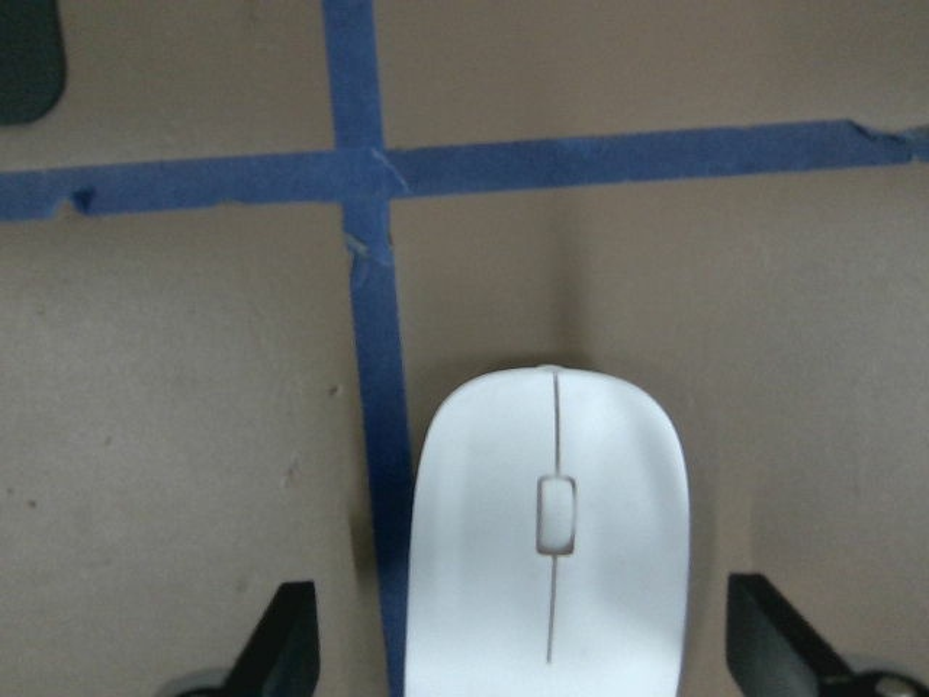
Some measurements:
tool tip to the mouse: 0.026 m
